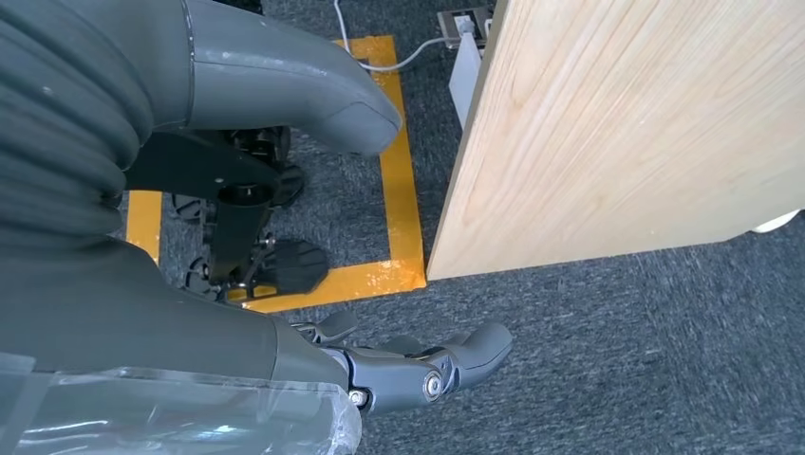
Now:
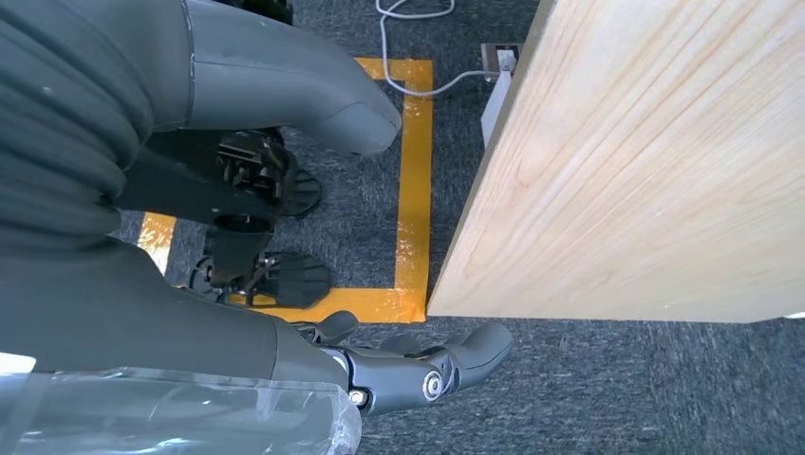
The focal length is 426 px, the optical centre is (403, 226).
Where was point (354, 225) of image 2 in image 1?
[342, 204]
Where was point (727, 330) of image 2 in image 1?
[708, 250]
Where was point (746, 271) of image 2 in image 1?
[723, 178]
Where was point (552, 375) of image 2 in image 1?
[555, 317]
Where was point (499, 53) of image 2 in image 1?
[456, 19]
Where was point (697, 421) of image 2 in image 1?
[694, 337]
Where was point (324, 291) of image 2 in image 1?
[322, 273]
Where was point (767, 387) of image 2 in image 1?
[751, 295]
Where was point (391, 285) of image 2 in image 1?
[388, 257]
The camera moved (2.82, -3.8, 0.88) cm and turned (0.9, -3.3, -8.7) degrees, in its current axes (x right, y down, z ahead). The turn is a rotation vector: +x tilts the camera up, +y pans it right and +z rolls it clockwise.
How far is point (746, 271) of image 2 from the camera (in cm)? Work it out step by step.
Match in image 1: (723, 178)
Lens distortion: small
Corrected for the turn = (723, 178) rotated by (-0.9, 3.3, 8.7) degrees = (766, 236)
Shift in y = 236 - 271 = -35 px
Pixels from centre = 236 - 226 = 10 px
Depth = (focal length × move down - pixels from centre × move ahead) / shift = (426 × (-3.8) - 10 × 0.88) / (-35) = (-1618.8 - 8.8) / (-35) = -1627.6 / (-35) = 46.5 cm
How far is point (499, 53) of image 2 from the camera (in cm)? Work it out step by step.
Match in image 1: (456, 19)
Lens distortion: small
Corrected for the turn = (456, 19) rotated by (-0.9, 3.3, 8.7) degrees = (511, 37)
Shift in y = 37 - 53 = -16 px
Pixels from centre = 37 - 226 = -189 px
Depth = (focal length × move down - pixels from centre × move ahead) / shift = (426 × (-3.8) - (-189) × 0.88) / (-16) = (-1618.8 - (-166.32)) / (-16) = -1452.48 / (-16) = 90.8 cm
